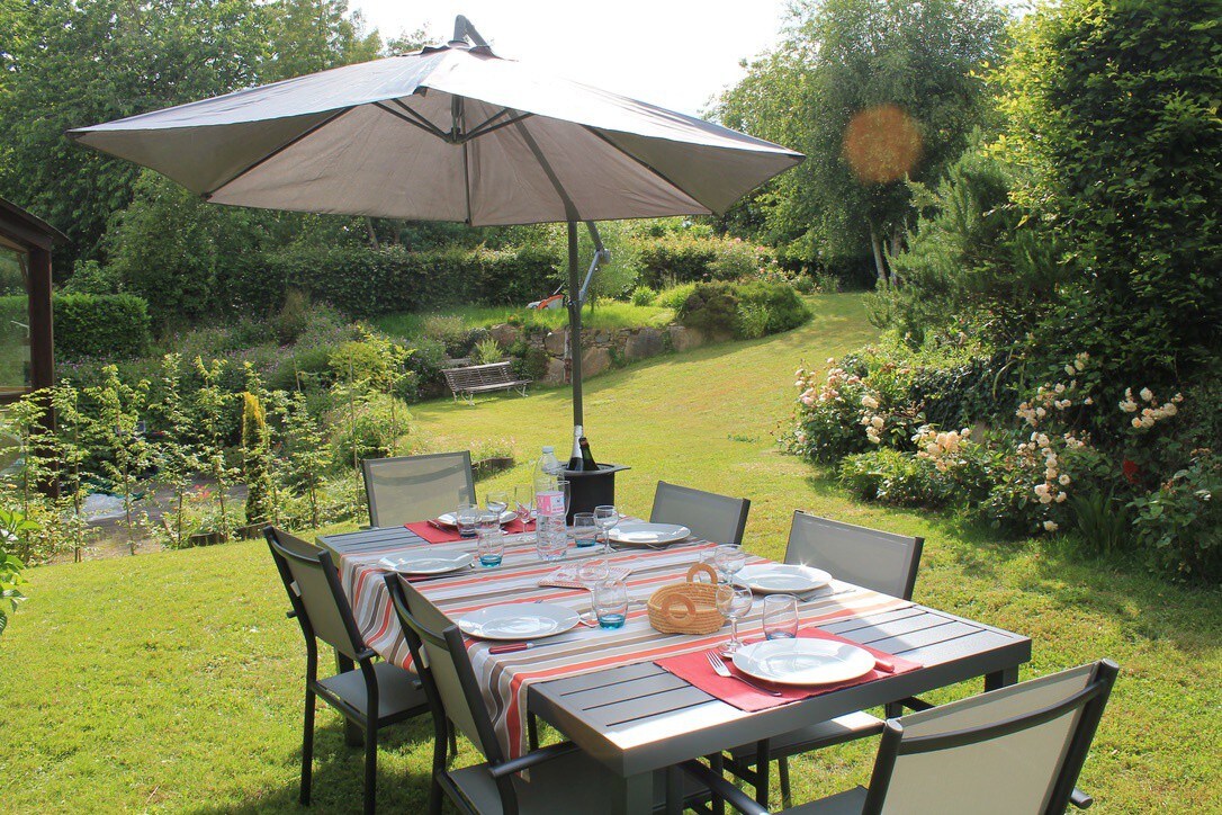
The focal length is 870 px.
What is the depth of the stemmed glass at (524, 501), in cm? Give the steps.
Opposite edges: (523, 484), (525, 523)
Physical span ≈ 15.8 cm
Apparent span = √((525 − 523)² + (523 − 484)²) = 39 px
Distance = focal length × physical span ÷ apparent span = 870 × 15.8 ÷ 39 = 352.5 cm
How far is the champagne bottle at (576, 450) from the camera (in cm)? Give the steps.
Opposite edges: (578, 424), (576, 470)
Physical span ≈ 19.0 cm
Apparent span = √((578 − 576)² + (470 − 424)²) = 46 px
Distance = focal length × physical span ÷ apparent span = 870 × 19.0 ÷ 46 = 359.3 cm
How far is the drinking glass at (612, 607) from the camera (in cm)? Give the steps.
Opposite edges: (610, 581), (610, 629)
Physical span ≈ 12.5 cm
Apparent span = 629 − 581 = 48 px
Distance = focal length × physical span ÷ apparent span = 870 × 12.5 ÷ 48 = 226.6 cm
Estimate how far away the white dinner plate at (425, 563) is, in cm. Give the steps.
Opposite edges: (381, 567), (473, 563)
Physical span ≈ 30.4 cm
Apparent span = √((473 − 381)² + (567 − 563)²) = 92 px
Distance = focal length × physical span ÷ apparent span = 870 × 30.4 ÷ 92 = 287.5 cm
